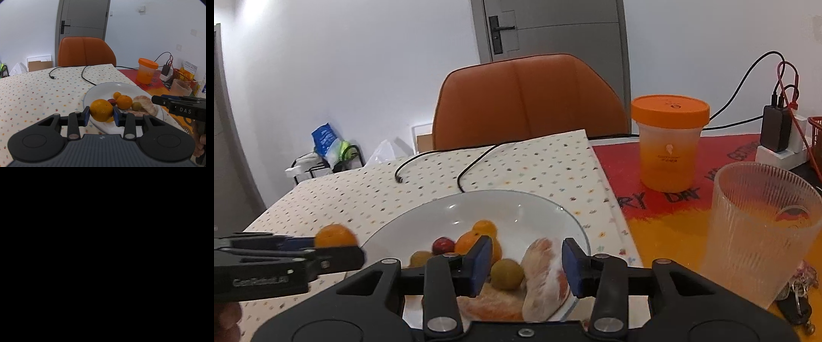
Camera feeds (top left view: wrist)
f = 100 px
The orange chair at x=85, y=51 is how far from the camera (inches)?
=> 25.8 in
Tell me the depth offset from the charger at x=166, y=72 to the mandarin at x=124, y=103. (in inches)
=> -10.1 in
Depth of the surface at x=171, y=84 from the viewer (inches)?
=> 19.5 in
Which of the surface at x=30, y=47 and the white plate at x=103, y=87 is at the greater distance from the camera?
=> the surface at x=30, y=47
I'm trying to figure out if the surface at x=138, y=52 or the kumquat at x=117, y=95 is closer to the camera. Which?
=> the kumquat at x=117, y=95
